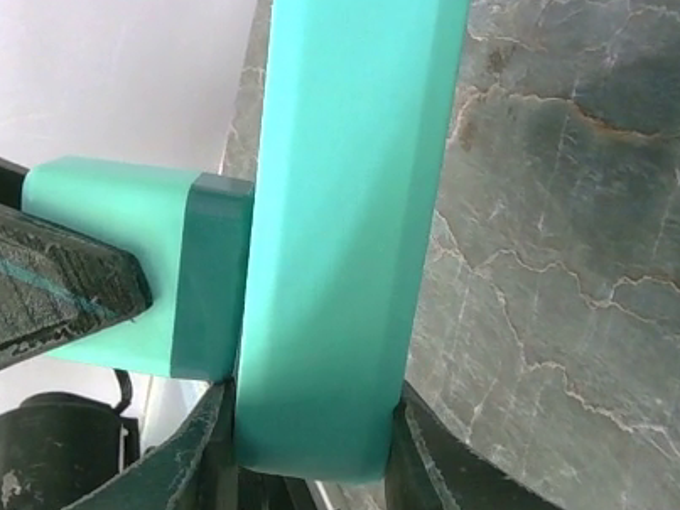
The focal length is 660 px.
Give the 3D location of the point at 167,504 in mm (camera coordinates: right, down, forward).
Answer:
(-21, 30, 78)

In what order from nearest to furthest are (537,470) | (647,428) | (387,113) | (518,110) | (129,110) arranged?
(387,113), (647,428), (537,470), (518,110), (129,110)

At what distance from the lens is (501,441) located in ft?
0.64

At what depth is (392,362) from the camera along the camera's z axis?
0.381ft

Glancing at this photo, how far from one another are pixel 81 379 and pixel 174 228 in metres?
0.56

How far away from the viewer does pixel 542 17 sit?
7.86 inches

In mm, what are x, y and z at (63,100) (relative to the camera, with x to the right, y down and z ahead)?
(-214, -119, 511)

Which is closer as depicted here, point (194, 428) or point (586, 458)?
point (194, 428)

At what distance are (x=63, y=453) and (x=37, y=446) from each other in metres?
0.01

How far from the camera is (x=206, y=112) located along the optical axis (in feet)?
1.82

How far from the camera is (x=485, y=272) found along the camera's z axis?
0.692 feet

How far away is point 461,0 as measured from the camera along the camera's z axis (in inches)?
4.01

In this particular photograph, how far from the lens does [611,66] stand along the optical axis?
17.4 cm

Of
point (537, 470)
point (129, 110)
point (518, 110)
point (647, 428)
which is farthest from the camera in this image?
point (129, 110)

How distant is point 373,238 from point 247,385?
0.116 feet

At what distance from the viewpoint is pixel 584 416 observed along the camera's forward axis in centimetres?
16.9

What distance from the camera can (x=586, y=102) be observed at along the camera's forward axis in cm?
18.1

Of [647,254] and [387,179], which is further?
[647,254]

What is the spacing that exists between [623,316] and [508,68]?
0.296 feet

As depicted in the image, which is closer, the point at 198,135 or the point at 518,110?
the point at 518,110

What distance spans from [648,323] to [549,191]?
0.05 meters

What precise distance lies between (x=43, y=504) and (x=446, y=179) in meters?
0.20

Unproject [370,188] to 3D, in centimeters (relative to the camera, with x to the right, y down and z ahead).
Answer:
(0.5, -1.1, 10.9)
